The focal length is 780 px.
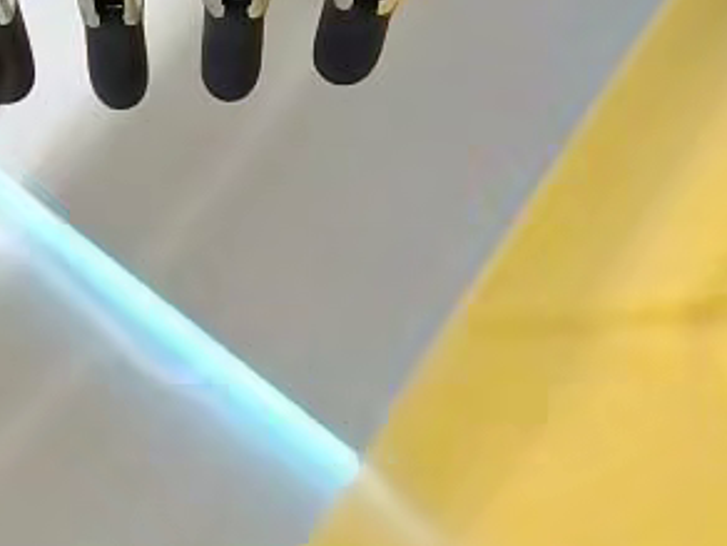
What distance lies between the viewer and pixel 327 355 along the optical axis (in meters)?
0.575

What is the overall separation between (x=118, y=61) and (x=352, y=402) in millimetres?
420

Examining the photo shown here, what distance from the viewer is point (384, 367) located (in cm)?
58.5

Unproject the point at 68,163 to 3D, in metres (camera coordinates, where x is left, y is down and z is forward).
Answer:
(0.207, -0.077, 0.525)

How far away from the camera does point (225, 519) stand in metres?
0.539

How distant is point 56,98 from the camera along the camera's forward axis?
0.523 m

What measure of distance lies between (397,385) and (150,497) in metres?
0.190

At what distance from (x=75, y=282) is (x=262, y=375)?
147 mm

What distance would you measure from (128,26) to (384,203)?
416 mm

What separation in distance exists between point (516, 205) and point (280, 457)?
0.824ft

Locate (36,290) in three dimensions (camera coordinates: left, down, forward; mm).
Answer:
(224, 13, 512)

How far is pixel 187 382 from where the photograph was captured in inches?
21.26

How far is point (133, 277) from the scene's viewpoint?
1.753 feet

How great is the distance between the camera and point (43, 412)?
0.509 meters

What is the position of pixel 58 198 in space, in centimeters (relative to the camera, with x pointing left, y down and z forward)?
(21.3, -5.2, 52.2)

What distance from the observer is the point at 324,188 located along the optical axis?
0.577 metres

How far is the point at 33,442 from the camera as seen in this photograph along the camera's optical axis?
505mm

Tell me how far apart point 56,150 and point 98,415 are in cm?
18.8
